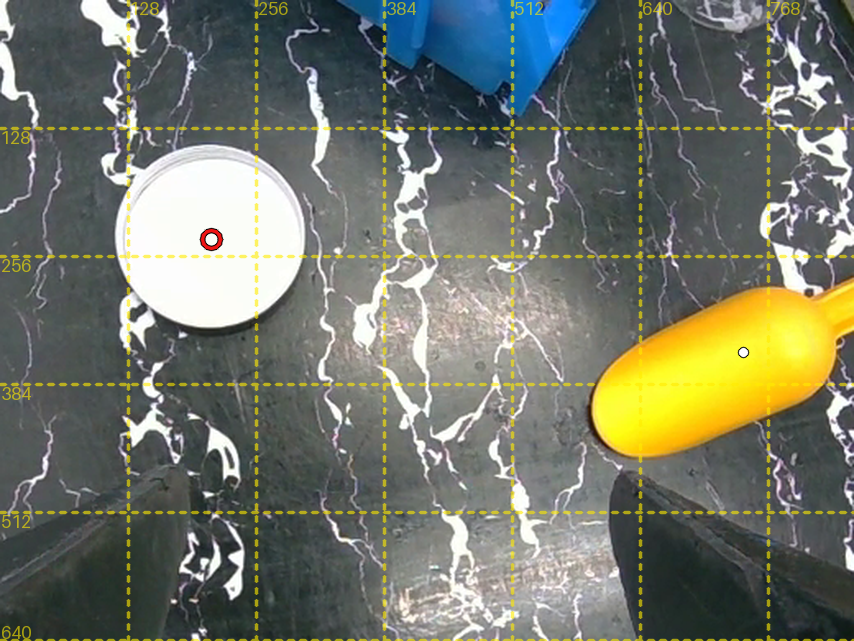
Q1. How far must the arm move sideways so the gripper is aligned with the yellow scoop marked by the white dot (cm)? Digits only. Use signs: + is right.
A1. 15.2

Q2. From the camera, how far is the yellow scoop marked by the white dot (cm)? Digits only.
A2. 31.5

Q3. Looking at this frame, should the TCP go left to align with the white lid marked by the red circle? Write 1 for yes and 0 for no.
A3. 1

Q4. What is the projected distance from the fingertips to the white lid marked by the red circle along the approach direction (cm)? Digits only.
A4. 18.7

